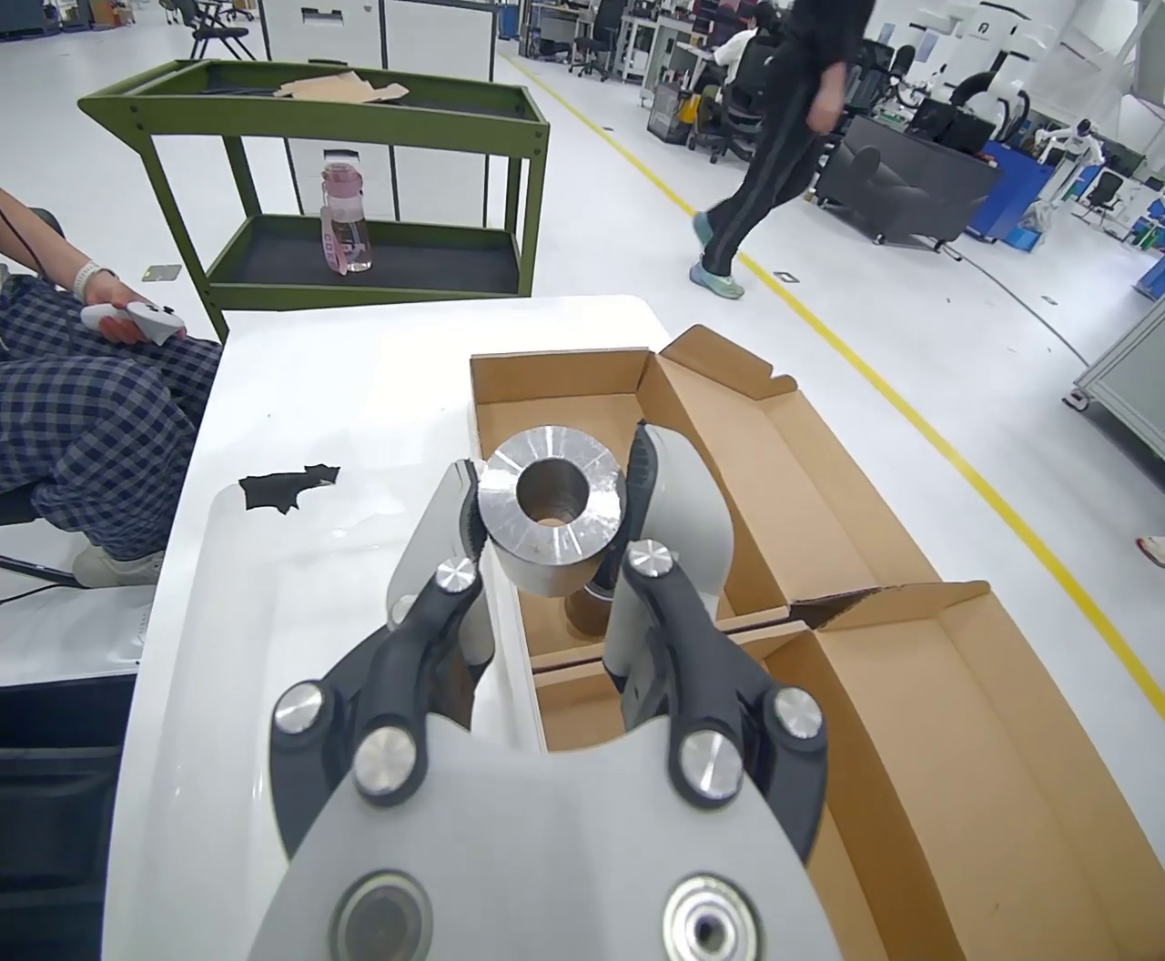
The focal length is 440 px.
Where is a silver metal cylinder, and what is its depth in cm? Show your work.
Location: (556, 549)
Endpoints: (490, 536), (623, 480)
Size in pixels = √((623 − 490)² + (536 − 480)²) = 144 px
Physical size ≈ 3.8 cm
Distance = focal length × physical size ÷ size in pixels = 440 × 3.8 ÷ 144 = 11.6 cm
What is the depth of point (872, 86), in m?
2.88
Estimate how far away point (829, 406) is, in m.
1.59
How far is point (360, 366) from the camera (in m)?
0.53
